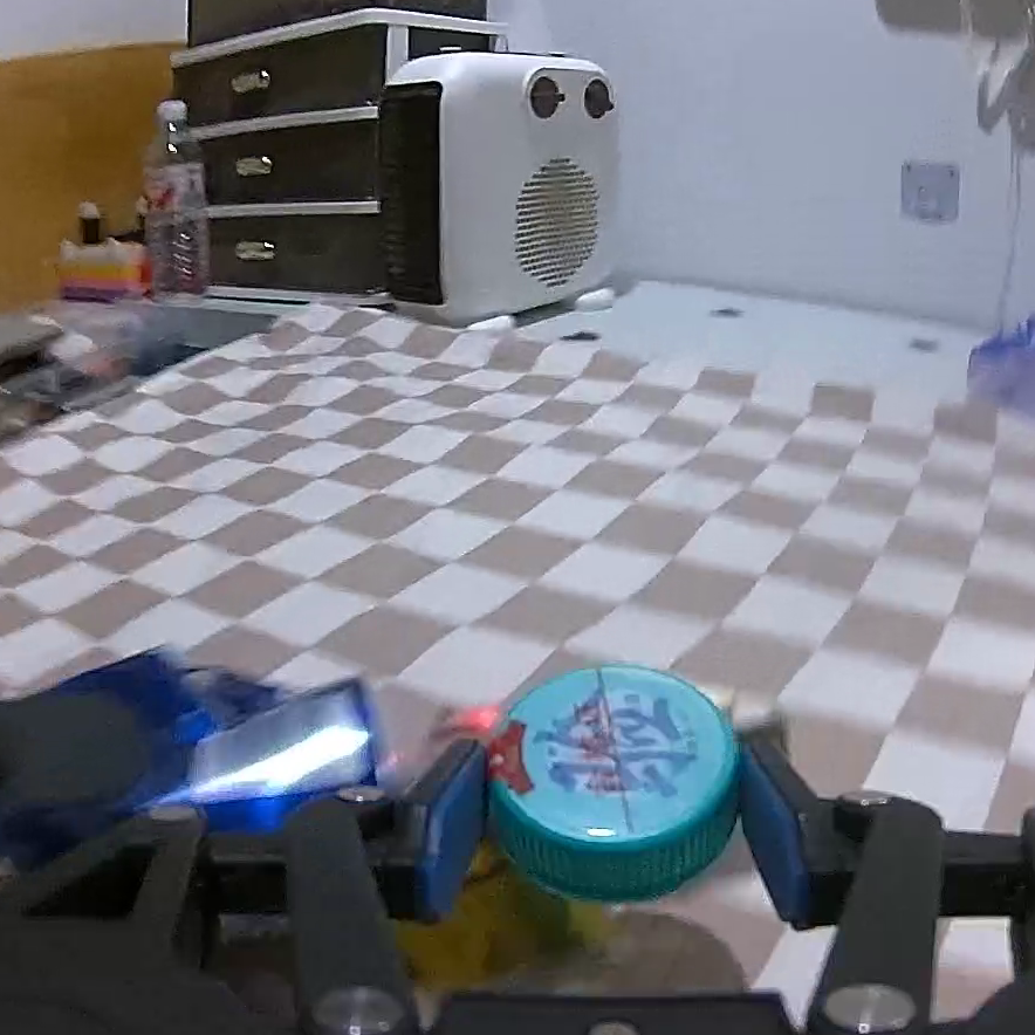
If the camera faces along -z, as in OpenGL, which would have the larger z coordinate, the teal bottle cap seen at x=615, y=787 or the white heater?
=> the teal bottle cap
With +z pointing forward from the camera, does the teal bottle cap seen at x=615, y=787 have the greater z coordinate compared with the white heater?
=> no
